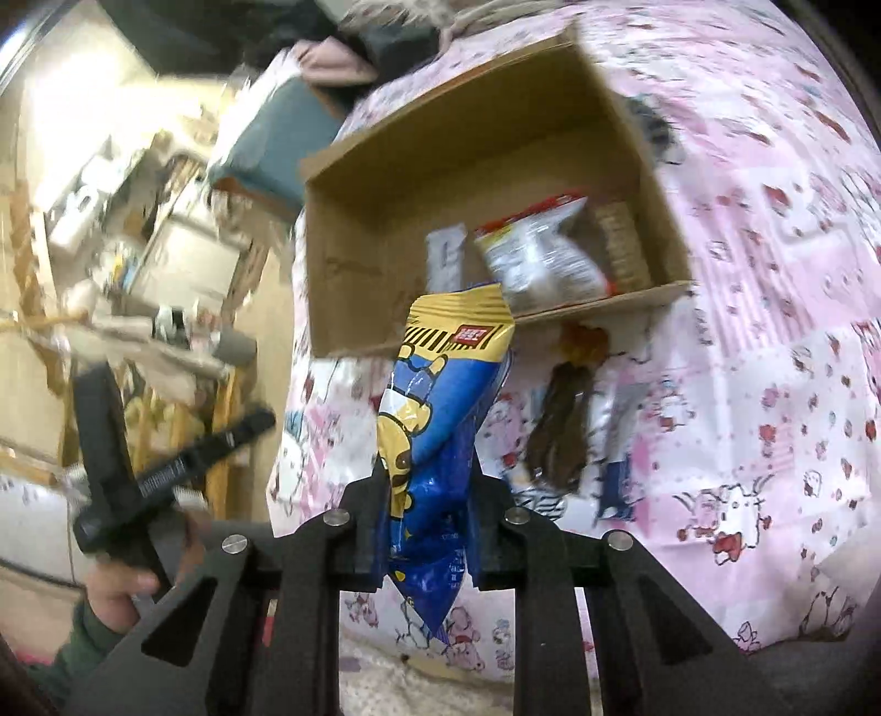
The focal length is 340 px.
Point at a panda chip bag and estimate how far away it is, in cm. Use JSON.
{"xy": [454, 361], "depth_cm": 10.1}
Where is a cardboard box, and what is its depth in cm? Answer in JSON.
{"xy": [533, 125], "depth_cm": 22.7}
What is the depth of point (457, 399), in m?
0.094
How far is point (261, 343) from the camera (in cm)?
167.5
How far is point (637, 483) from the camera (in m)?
0.180
